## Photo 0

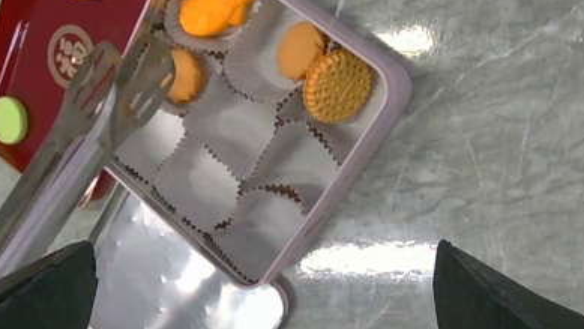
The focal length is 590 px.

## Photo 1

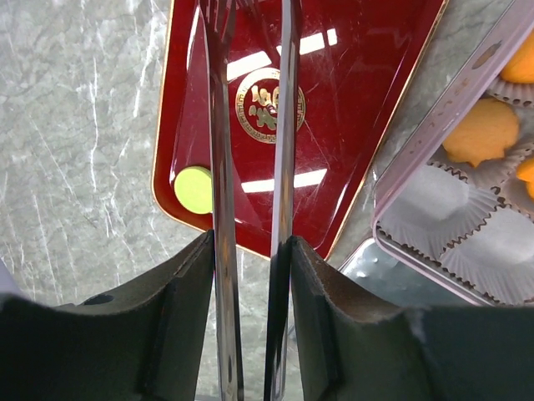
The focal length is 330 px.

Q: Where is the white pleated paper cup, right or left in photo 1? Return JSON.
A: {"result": "right"}
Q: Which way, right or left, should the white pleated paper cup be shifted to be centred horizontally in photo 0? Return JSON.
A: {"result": "right"}
